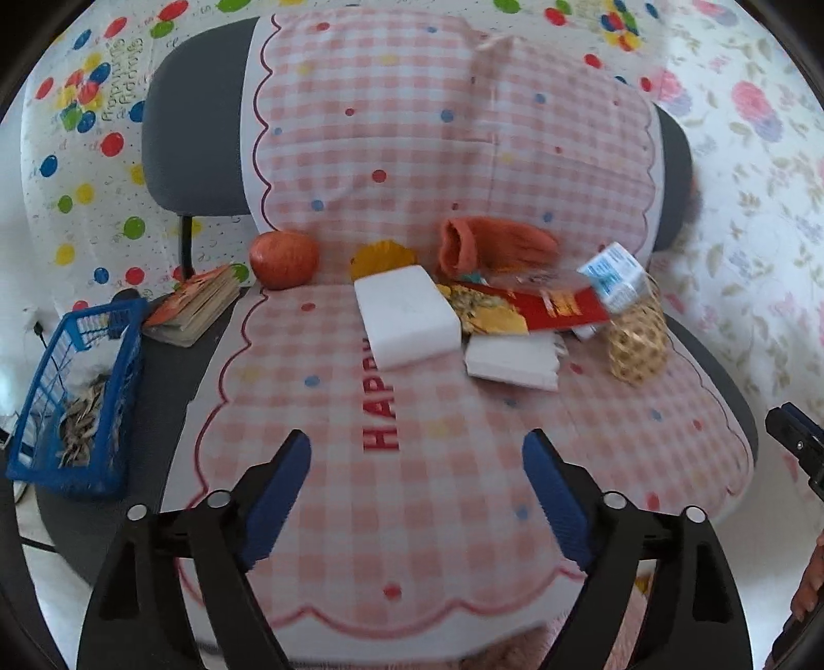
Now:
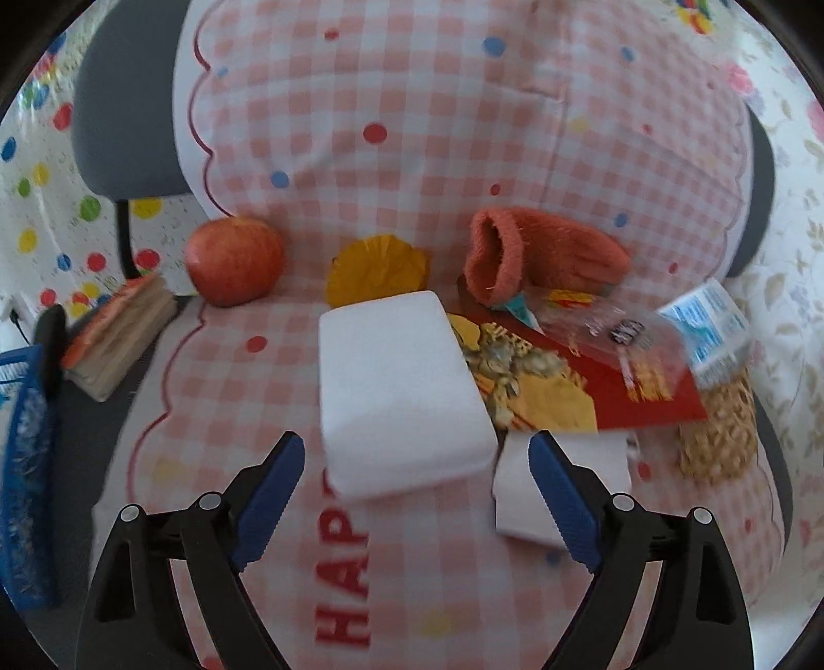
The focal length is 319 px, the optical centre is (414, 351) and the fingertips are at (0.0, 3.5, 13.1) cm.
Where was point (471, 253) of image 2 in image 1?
[442, 247]
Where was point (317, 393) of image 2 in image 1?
[356, 321]
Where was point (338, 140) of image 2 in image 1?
[356, 180]
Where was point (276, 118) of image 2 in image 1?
[316, 165]
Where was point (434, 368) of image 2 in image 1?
[424, 297]
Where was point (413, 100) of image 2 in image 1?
[401, 154]
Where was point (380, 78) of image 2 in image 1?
[380, 140]
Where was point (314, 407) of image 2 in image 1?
[353, 331]
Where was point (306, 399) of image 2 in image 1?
[347, 328]
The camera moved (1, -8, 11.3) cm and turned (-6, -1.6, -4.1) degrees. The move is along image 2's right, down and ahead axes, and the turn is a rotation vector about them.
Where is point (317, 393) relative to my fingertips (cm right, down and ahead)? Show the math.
In image 1: (356, 321)
Lens distortion: small
With the camera's turn undone = (356, 321) rotated by (6, 1.6, 4.1) degrees = (368, 283)
Shift in y = 283 - 393 = -110 px
Pixels from centre = 283 - 351 = -68 px
Depth = (focal length * move down - pixels from centre * move ahead) / shift = (319 * (-8) - (-68) * 11.3) / (-110) = (-2552 - (-768.4)) / (-110) = -1783.6 / (-110) = 16.2 cm
Right of the camera ~ -5.1 cm
Down from the camera ~ 2.2 cm
From the fingertips = (right, down, depth) - fingertips = (-5.1, 2.2, 16.2) - (0.0, 3.5, 13.1) = (-5.1, -1.3, 3.1) cm
If I closed now, would that point be between the fingertips? no
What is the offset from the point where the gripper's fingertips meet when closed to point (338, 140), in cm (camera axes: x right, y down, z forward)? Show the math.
In image 1: (356, 180)
Lens distortion: too large to triangulate
Depth ~ 17.1 cm
Right of the camera ~ -5.0 cm
Down from the camera ~ -13.8 cm
From the fingertips = (right, down, depth) - fingertips = (-5.0, -13.8, 17.1) - (0.0, 3.5, 13.1) = (-5.0, -17.3, 4.0) cm
If I closed now, would that point be between the fingertips? no
